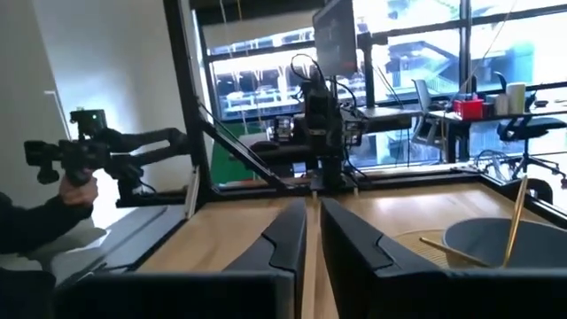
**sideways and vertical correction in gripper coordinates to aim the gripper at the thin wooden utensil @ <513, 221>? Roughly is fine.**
11 inches to the right and 6 inches down

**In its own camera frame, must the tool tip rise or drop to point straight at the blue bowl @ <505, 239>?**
Down

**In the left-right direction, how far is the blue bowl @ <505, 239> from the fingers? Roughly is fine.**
11 inches to the right

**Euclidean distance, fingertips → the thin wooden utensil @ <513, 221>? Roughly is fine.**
~16 inches

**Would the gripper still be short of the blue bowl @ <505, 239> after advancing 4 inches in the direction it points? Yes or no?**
Yes

